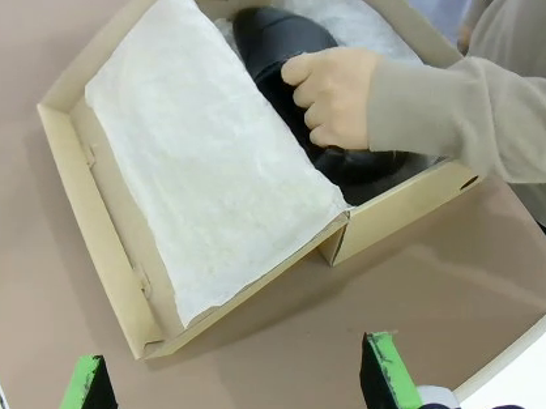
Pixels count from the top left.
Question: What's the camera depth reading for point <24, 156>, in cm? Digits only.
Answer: 52.4

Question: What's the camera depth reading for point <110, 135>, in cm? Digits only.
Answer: 50.1

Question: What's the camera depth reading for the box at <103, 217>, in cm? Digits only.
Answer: 47.7

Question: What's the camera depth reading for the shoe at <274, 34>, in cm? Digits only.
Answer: 45.8

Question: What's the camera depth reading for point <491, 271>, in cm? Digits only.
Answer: 45.9

